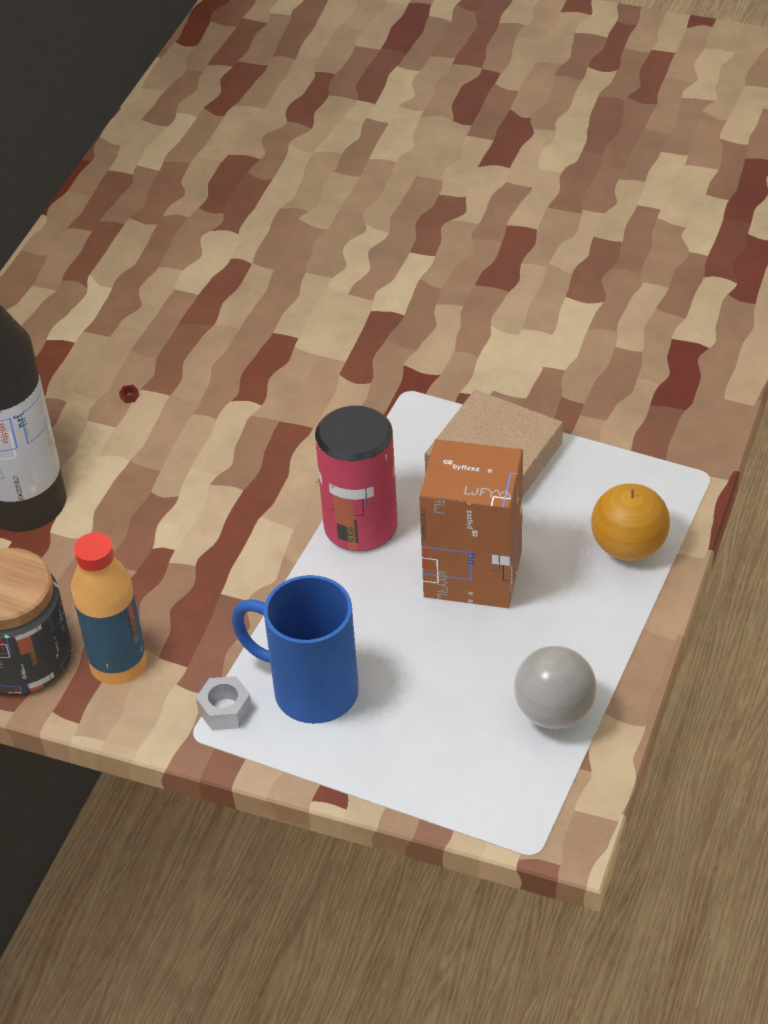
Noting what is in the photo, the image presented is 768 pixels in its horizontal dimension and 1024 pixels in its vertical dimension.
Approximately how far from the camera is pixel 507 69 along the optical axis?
7.444 ft

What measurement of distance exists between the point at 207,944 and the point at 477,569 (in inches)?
37.32

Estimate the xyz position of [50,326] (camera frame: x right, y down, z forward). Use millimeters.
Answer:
(-330, -183, 2008)

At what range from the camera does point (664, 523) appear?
1734mm

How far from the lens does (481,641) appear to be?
1712mm

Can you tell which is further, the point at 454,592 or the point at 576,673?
the point at 454,592

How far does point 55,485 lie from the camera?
1.811m

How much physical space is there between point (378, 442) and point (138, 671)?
278 millimetres

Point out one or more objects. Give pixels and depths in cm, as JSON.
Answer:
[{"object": "mug", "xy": [306, 666], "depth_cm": 160.5}, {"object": "nut", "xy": [221, 692], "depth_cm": 167.5}]

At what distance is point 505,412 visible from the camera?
6.091 ft

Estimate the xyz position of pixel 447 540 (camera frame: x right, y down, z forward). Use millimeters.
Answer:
(53, 24, 1686)

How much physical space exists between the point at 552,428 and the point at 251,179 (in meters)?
0.511

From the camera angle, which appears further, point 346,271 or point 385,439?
point 346,271

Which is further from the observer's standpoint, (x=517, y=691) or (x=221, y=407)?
(x=221, y=407)

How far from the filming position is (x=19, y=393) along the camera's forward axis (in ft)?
5.611

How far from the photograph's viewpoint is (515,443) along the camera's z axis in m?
1.829

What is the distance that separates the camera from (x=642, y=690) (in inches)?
65.79

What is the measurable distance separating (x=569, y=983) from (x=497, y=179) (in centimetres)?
95.6
